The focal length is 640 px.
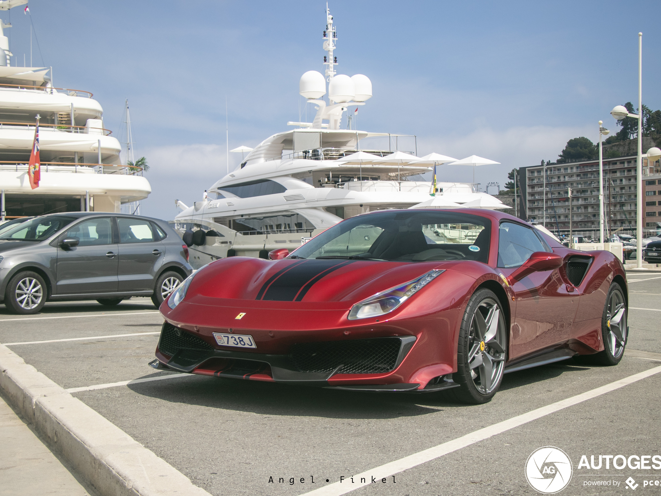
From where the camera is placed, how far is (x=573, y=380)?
15.5 feet

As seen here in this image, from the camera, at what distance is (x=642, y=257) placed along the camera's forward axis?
25.6 metres

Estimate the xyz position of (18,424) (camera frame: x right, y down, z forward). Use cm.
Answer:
(-172, 97, 351)

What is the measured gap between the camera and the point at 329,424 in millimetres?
3291

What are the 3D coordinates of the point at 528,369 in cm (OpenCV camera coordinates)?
(162, 99, 521)

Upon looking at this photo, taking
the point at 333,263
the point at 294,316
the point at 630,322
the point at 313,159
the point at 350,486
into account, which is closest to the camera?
the point at 350,486

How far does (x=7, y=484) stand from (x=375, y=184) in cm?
2571

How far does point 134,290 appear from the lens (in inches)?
374

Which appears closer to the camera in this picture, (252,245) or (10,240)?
(10,240)

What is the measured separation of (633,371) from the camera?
198 inches

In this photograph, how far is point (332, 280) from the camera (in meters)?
3.73

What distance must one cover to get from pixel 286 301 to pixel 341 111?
31311 mm

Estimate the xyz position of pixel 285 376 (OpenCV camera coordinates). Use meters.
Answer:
(-0.24, 0.68, 3.38)

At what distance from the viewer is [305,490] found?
7.68ft

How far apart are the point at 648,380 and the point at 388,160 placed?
78.5 feet

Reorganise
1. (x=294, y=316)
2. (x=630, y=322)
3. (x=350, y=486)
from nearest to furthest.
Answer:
(x=350, y=486), (x=294, y=316), (x=630, y=322)

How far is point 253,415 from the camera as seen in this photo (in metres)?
3.45

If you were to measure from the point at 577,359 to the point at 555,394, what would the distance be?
1.53 meters

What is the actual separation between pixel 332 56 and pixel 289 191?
37.6ft

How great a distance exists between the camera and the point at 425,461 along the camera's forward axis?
8.89 ft

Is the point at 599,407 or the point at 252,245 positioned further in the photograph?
the point at 252,245

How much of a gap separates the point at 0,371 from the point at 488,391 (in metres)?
3.19
